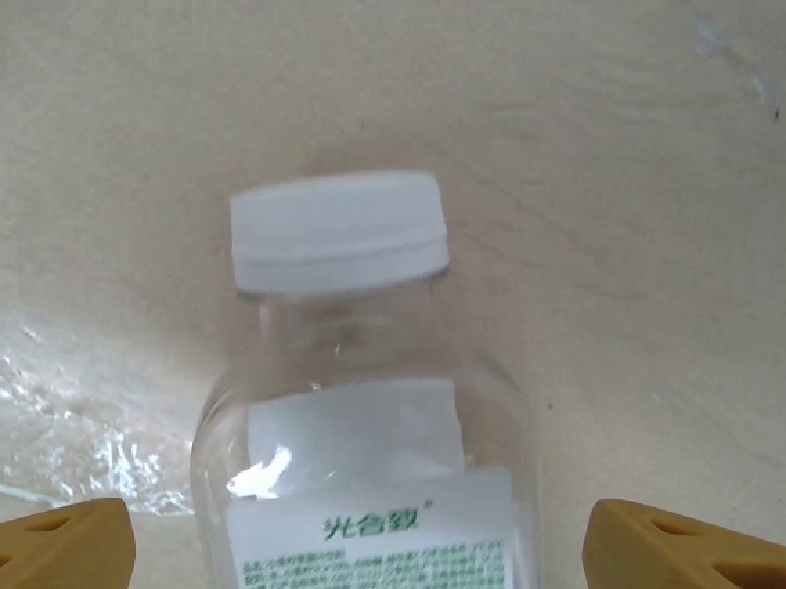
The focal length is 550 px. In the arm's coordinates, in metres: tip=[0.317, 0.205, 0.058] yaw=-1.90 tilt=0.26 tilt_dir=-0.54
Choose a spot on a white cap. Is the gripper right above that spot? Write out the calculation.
White cap: pixel (363, 231)
Spot straight below the gripper: (356, 498)
Error right in the image ~ 0.002 m
Error up in the image ~ 0.048 m
Image right, in the arm's axes = (cos(yaw), sin(yaw)) = (cos(-1.90), sin(-1.90)) = (-0.323, -0.946)
Image up, in the arm's axes = (-sin(yaw), cos(yaw)) = (0.946, -0.323)
Move = error right * image right + error up * image up = 0.002 * (-0.323, -0.946) + 0.048 * (0.946, -0.323) = (0.045, -0.017) m
New position = tip + move = (0.317, 0.205) + (0.045, -0.017) = (0.362, 0.188) m
Distance to move = sqrt(0.045**2 + (-0.017)**2) = 0.048 m
Lined up (within 0.02 m)? 0.048 >= 0.02, so no
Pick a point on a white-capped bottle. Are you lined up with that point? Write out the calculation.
White-capped bottle: pixel (366, 469)
Spot straight below the gripper: (356, 498)
Error right in the image ~ 0.002 m
Error up in the image ~ 0.005 m
Image right, in the arm's axes = (cos(yaw), sin(yaw)) = (cos(-1.90), sin(-1.90)) = (-0.323, -0.946)
Image up, in the arm's axes = (-sin(yaw), cos(yaw)) = (0.946, -0.323)
Move = error right * image right + error up * image up = 0.002 * (-0.323, -0.946) + 0.005 * (0.946, -0.323) = (0.004, -0.004) m
New position = tip + move = (0.317, 0.205) + (0.004, -0.004) = (0.321, 0.201) m
Distance to move = sqrt(0.004**2 + (-0.004)**2) = 0.006 m
Lined up (within 0.02 m)? 0.006 < 0.02, so yes
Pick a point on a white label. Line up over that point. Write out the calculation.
White label: pixel (388, 574)
Spot straight below the gripper: (356, 498)
Error right in the image ~ 0.005 m
Error up in the image ~ -0.015 m
Image right, in the arm's axes = (cos(yaw), sin(yaw)) = (cos(-1.90), sin(-1.90)) = (-0.323, -0.946)
Image up, in the arm's axes = (-sin(yaw), cos(yaw)) = (0.946, -0.323)
Move = error right * image right + error up * image up = 0.005 * (-0.323, -0.946) + (-0.015) * (0.946, -0.323) = (-0.016, 0.000) m
New position = tip + move = (0.317, 0.205) + (-0.016, 0.000) = (0.301, 0.205) m
Distance to move = sqrt((-0.016)**2 + 0.000**2) = 0.016 m
Lined up before moving (within 0.02 m)? 0.016 < 0.02, so yes
